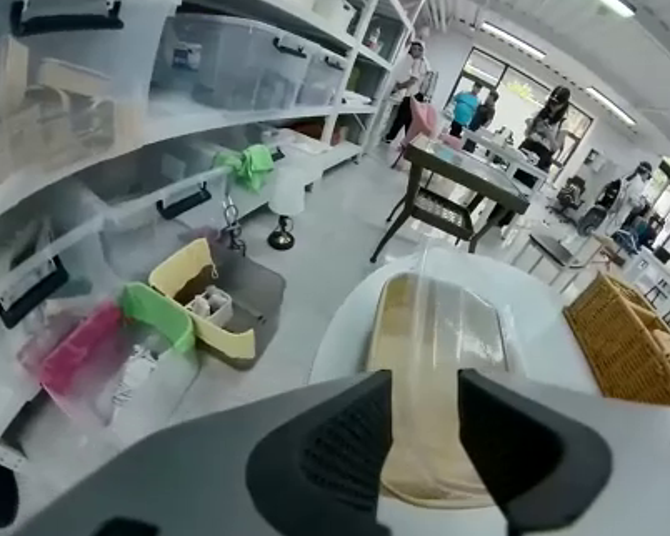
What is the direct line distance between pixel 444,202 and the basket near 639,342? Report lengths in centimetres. Just about 142.6 cm.
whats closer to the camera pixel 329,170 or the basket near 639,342 The basket near 639,342, I think.
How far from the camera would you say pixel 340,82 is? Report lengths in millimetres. Roughly 1283 mm from the viewpoint.
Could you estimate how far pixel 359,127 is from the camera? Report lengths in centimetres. Depth: 228.7 cm.
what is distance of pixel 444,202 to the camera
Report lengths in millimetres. It's about 1428 mm away.
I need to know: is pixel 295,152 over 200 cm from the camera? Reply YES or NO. NO
